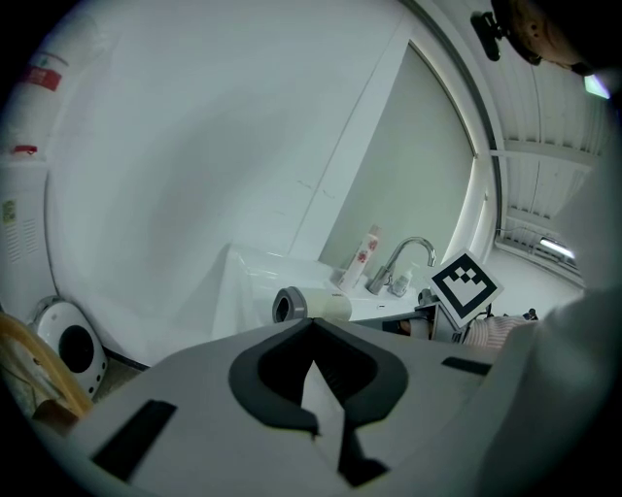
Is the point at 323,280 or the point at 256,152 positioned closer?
the point at 256,152

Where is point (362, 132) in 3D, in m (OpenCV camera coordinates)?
(0.159, -0.355, 0.364)

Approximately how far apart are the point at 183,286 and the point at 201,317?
0.116 m

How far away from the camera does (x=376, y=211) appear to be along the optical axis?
0.648m

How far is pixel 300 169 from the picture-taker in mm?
345

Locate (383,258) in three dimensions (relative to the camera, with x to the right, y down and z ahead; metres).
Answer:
(0.409, 0.056, 0.776)

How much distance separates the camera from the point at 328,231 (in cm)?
43.1

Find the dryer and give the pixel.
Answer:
[312, 305]

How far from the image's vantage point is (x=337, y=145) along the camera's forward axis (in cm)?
35.4

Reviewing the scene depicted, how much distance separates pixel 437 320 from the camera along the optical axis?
0.110 metres

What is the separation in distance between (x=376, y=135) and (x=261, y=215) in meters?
0.616

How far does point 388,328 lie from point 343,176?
38.9cm

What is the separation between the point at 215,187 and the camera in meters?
0.288

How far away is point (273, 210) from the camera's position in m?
0.355

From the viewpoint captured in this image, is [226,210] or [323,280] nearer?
[226,210]

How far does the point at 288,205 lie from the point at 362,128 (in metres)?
0.335

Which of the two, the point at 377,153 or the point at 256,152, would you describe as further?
the point at 377,153

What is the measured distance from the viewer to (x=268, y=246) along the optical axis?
379 millimetres
